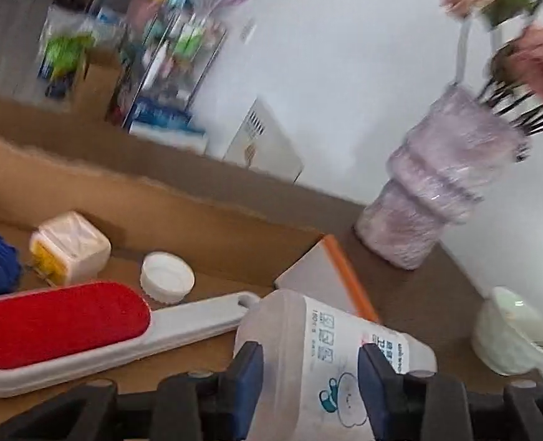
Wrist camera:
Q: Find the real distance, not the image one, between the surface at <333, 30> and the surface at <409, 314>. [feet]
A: 3
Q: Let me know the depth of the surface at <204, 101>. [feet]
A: 6
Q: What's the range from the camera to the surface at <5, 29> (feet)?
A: 8
